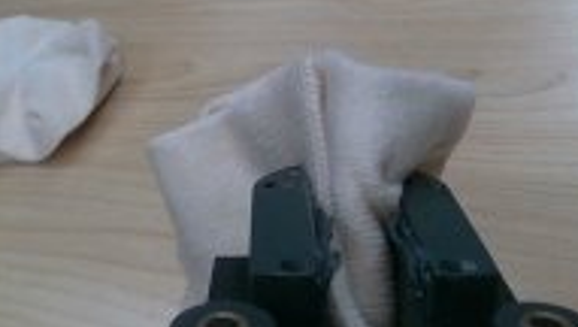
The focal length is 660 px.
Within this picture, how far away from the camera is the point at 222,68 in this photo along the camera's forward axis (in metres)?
0.31

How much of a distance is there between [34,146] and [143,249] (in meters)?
0.09

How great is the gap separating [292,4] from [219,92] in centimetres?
6.6

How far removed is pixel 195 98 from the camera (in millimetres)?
303

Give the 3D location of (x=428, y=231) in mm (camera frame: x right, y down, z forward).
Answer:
(18, 9, 83)

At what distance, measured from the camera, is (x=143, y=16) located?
1.184 ft

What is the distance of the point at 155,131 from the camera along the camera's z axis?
0.964ft

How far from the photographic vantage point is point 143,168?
28.1cm

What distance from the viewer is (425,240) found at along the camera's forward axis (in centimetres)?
8.1

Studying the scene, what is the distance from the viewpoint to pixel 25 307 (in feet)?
0.81

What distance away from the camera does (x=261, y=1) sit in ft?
1.12

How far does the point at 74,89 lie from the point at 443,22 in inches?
6.62

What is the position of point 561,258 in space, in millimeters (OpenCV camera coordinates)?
(85, 30, 204)

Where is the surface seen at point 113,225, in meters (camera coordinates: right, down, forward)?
(-0.070, 0.025, 0.263)

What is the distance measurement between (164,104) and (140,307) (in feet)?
0.35

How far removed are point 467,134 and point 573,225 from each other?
54 millimetres

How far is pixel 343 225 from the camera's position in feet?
0.28
